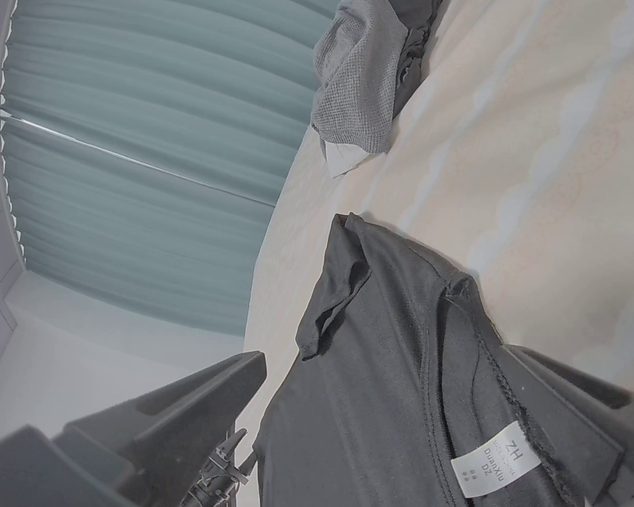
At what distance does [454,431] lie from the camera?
3.90 inches

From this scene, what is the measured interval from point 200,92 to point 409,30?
1.51 metres

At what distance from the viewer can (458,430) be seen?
9.7 centimetres

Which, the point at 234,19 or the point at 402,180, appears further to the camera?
the point at 234,19

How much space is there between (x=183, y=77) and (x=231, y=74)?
285 mm

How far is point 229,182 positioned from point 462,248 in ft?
5.70

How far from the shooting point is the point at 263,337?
0.75 meters

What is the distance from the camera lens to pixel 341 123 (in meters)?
0.24

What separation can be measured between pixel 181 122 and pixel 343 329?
167.2cm

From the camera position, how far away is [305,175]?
750 mm

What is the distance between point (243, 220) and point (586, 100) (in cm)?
191.8

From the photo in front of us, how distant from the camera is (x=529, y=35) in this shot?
8.7 cm

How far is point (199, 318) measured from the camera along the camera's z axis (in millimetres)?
2435

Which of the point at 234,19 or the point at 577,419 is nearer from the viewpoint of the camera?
the point at 577,419

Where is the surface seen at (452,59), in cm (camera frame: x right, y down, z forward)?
(10.8, -16.6, 15.9)

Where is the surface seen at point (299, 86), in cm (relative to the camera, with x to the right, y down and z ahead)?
(-13.7, -94.0, 129.9)

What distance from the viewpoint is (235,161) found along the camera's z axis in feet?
5.16

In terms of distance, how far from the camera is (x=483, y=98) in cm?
12.5

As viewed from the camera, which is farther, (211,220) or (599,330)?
(211,220)

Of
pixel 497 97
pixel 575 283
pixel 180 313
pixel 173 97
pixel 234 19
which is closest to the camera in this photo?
pixel 575 283

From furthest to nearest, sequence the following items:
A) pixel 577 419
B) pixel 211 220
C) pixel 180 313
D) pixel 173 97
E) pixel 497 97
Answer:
pixel 180 313
pixel 211 220
pixel 173 97
pixel 497 97
pixel 577 419

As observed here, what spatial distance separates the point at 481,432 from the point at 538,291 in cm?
6.8

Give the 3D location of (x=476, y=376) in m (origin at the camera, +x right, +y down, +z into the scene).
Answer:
(0.071, 0.060, 0.098)
